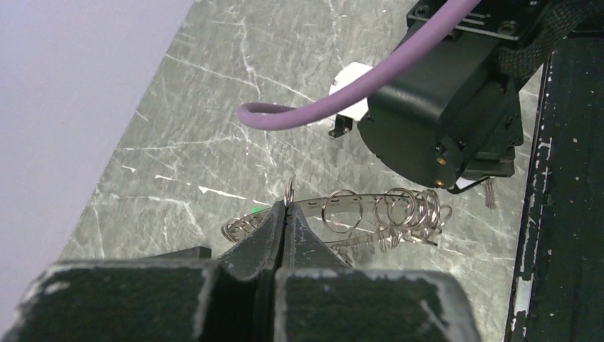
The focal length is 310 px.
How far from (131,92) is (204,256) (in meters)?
0.436

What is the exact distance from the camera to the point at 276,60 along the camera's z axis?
1.762ft

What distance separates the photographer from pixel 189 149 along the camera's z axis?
0.543 metres

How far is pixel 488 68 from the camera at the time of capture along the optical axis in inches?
5.13

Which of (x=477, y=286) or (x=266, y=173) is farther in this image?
(x=266, y=173)

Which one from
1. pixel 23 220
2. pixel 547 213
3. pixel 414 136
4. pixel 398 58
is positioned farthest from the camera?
pixel 23 220

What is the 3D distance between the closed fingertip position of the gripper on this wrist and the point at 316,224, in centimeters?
24.3

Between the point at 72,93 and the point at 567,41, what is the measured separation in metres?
0.757

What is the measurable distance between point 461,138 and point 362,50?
0.373 meters

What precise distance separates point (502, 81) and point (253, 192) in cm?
35.5

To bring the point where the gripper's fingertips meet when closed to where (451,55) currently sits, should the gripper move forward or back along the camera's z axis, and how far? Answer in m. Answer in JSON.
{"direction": "back", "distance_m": 0.021}

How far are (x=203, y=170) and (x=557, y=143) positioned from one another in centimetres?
46.9

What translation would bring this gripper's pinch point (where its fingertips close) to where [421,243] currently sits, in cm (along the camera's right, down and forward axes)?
(13.5, 5.8, 18.1)

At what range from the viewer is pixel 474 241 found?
0.311 metres

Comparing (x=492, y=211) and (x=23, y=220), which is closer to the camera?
(x=492, y=211)

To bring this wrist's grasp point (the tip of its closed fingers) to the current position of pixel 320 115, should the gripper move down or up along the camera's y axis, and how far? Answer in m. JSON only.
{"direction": "up", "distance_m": 0.042}

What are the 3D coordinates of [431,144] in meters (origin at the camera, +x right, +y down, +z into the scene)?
(0.055, -0.012, 0.130)

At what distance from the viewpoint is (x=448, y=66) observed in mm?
126

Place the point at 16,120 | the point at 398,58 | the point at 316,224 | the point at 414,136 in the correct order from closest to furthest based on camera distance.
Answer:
1. the point at 398,58
2. the point at 414,136
3. the point at 316,224
4. the point at 16,120

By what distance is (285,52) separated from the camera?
535 millimetres

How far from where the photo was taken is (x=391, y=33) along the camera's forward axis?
45.5 centimetres

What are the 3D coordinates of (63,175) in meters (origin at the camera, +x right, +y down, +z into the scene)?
(-0.448, 0.005, 0.574)

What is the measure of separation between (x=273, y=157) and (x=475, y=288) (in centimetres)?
29.8

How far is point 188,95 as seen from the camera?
605 mm

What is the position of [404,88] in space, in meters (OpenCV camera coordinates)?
(0.043, -0.035, 0.127)

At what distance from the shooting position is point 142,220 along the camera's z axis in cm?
52.5
